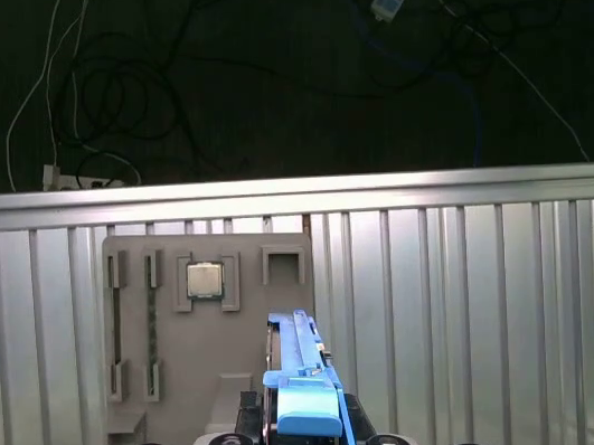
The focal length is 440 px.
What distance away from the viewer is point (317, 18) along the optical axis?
51.49 inches

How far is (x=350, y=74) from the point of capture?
131.6 cm

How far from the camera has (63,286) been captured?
0.44 metres

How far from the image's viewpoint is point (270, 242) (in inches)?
17.52

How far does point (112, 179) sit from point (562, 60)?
137.4cm

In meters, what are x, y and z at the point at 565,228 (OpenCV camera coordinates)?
(0.281, 0.007, 0.473)

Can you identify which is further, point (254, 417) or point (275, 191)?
point (275, 191)

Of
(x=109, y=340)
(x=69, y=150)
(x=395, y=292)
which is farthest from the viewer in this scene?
(x=69, y=150)

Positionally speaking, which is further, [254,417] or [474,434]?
[474,434]

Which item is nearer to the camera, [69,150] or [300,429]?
[300,429]

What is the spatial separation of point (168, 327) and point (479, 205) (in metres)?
0.34

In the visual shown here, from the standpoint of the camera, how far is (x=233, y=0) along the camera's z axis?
4.237 ft

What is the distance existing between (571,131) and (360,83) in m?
0.65

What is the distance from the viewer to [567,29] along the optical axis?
1.36 meters

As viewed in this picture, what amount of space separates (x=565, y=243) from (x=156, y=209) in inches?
16.84

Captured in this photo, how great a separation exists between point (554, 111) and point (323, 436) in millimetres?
1503

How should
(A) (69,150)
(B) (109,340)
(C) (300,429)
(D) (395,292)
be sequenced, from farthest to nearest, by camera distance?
(A) (69,150)
(D) (395,292)
(B) (109,340)
(C) (300,429)

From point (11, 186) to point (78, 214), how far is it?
1022 millimetres

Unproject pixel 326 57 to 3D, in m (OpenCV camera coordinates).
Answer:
(0.083, -0.479, 1.310)

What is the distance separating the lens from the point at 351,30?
1315 millimetres

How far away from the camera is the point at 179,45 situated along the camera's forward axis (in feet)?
4.21

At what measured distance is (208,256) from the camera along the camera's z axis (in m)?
0.43

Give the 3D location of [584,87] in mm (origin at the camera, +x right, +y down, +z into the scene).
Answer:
(856, -401, 1365)
